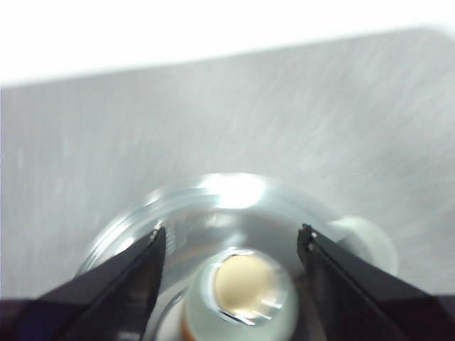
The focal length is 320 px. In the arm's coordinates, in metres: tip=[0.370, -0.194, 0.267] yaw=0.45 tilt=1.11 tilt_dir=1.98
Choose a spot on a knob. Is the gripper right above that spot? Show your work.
Knob: at (242, 285)
Going straight down, the gripper lands at: (223, 297)
Offset right in the image ~ 0.011 m
Offset up in the image ~ 0.006 m
Image right, in the arm's axes = (cos(yaw), sin(yaw)) = (cos(0.45), sin(0.45)) = (0.900, 0.435)
Image up, in the arm's axes = (-sin(yaw), cos(yaw)) = (-0.435, 0.900)
Move = offset right * image right + offset up * image up = 0.011 * (0.900, 0.435) + 0.006 * (-0.435, 0.900) = (0.007, 0.010) m
New position = tip + move = (0.370, -0.194) + (0.007, 0.010) = (0.377, -0.184) m
Length of the move = sqrt(0.007**2 + 0.010**2) = 0.012 m
Lined up (within 0.02 m)? 0.012 < 0.02, so yes
